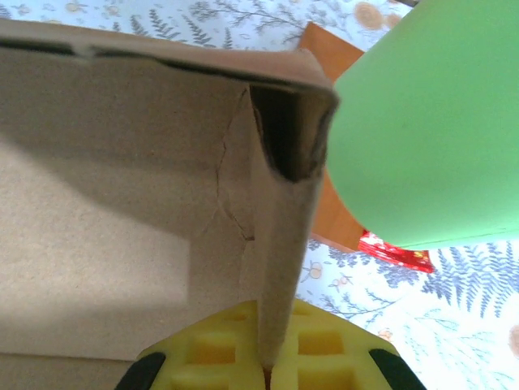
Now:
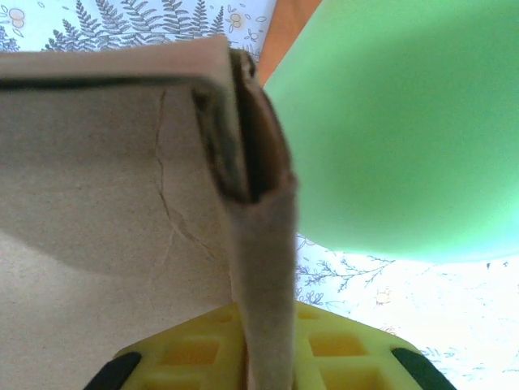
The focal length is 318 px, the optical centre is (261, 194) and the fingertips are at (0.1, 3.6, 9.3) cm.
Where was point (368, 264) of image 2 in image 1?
[369, 303]
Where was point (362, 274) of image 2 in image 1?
[363, 313]
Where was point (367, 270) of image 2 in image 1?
[368, 309]
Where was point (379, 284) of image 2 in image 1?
[380, 326]
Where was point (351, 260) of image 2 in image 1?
[353, 297]
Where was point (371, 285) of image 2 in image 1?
[372, 326]
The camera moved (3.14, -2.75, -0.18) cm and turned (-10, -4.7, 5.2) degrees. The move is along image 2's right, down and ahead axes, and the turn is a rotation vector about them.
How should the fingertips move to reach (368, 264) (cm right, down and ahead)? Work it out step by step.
Match in image 1: (369, 303)
Lens distortion: small
Without the rotation = (369, 303) rotated by (10, 4.7, -5.2) degrees = (401, 235)
Shift in x = 401 − 368 = 33 px
Pixels from centre = 401 − 261 = 140 px
Depth = (focal length × move right − pixels from centre × move ahead) ÷ shift = (318 × 3.14 − 140 × (-0.18)) ÷ 33 = (998.52 − (-25.2)) ÷ 33 = 1023.72 ÷ 33 = 31.0 cm
Right of the camera = (x − centre x) × depth ÷ focal length = (368 − 261) × 31.0 ÷ 318 = 10.4 cm
Down from the camera = (y − centre y) × depth ÷ focal length = (264 − 194) × 31.0 ÷ 318 = 6.8 cm
Offset = (right, down, depth) − fingertips = (10.4, 6.8, 31.0) − (0.1, 3.6, 9.3) = (10.3, 3.2, 21.7) cm
Between the fingers? no
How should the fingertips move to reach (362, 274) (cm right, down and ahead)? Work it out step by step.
Match in image 1: (363, 313)
Lens distortion: small
Without the rotation = (363, 313) rotated by (10, 4.7, -5.2) degrees = (395, 245)
Shift in x = 395 − 362 = 33 px
Pixels from centre = 395 − 261 = 134 px
Depth = (focal length × move right − pixels from centre × move ahead) ÷ shift = (318 × 3.14 − 134 × (-0.18)) ÷ 33 = (998.52 − (-24.12)) ÷ 33 = 1022.64 ÷ 33 = 31.0 cm
Right of the camera = (x − centre x) × depth ÷ focal length = (362 − 261) × 31.0 ÷ 318 = 9.8 cm
Down from the camera = (y − centre y) × depth ÷ focal length = (274 − 194) × 31.0 ÷ 318 = 7.8 cm
Offset = (right, down, depth) − fingertips = (9.8, 7.8, 31.0) − (0.1, 3.6, 9.3) = (9.7, 4.2, 21.7) cm
Between the fingers? no
